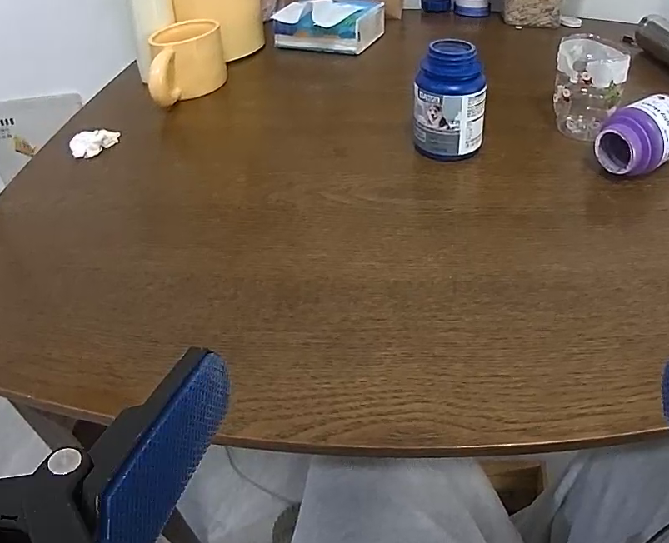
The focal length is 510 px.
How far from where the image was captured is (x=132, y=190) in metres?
0.45

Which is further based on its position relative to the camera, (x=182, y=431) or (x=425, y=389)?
(x=425, y=389)

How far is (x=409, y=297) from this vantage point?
33.2cm

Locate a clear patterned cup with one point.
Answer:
(590, 87)

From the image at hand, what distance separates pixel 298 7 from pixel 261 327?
0.49 metres

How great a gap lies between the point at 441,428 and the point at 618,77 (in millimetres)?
357

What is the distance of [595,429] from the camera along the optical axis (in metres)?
0.24

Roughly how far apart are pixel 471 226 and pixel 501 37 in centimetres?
45.8

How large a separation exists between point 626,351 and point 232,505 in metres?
0.91

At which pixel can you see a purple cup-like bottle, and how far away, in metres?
(644, 134), 0.358 metres

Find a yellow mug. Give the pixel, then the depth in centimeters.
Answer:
(186,62), 55.4 centimeters

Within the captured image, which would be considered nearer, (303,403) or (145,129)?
(303,403)

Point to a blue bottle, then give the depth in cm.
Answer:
[450, 99], 39.6 cm

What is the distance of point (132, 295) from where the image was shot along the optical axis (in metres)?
0.36

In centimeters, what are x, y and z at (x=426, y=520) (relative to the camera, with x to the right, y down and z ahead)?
(5.7, 18.1, 33.5)

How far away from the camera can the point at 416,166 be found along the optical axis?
1.443 feet

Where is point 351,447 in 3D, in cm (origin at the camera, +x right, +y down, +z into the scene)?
(0.6, 9.3, 26.2)

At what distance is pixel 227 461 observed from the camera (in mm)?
1044

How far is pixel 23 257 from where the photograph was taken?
0.40 meters

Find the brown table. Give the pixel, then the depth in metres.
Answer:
(415, 299), 0.330 metres

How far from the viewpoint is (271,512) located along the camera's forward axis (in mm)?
954

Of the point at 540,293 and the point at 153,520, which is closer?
the point at 153,520
